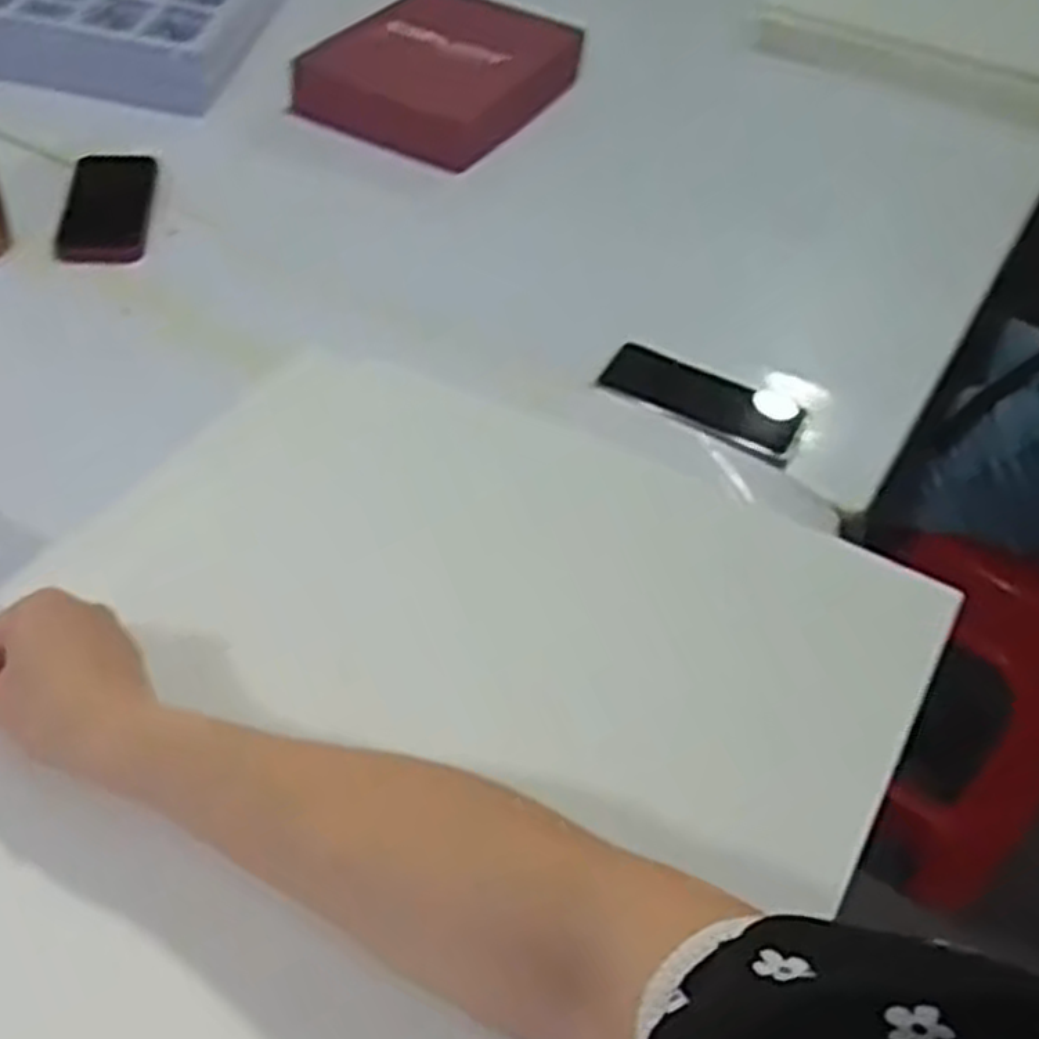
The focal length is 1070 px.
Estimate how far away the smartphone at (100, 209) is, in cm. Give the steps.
Opposite edges: (105, 154), (105, 265)
True size parallel to the image plane: about 9.9 cm
Apparent size = 265 - 154 = 111 px
Depth = focal length * true size / apparent size = 1070 * 9.9 / 111 = 95.4 cm
